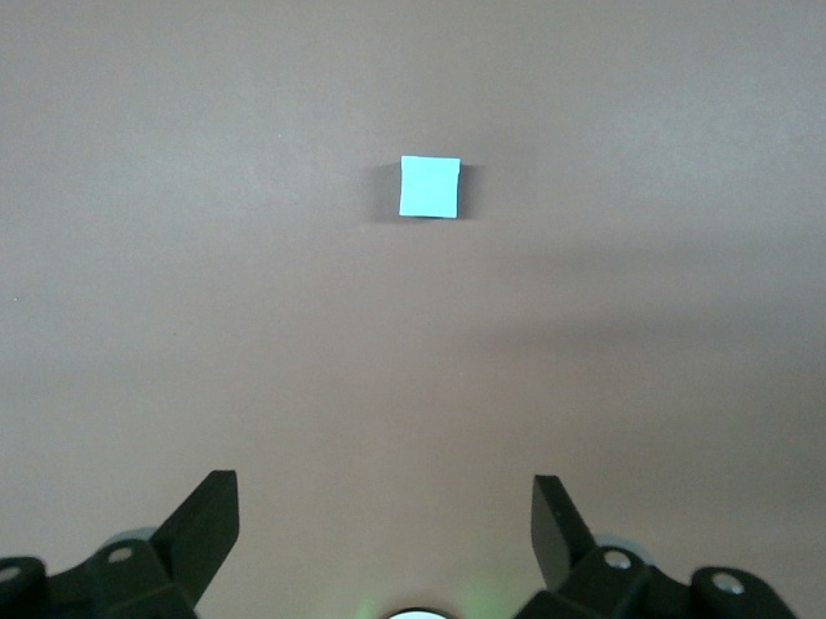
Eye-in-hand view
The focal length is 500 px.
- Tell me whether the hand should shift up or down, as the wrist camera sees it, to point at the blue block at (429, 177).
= up
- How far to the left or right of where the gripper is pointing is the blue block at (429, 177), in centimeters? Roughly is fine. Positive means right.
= 2
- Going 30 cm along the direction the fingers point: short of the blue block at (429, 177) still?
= Yes.
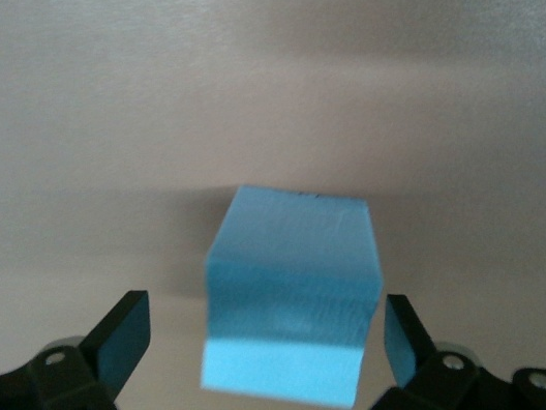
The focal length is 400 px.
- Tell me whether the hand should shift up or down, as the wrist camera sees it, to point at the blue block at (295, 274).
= up
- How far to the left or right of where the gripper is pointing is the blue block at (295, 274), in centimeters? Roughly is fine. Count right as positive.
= 1
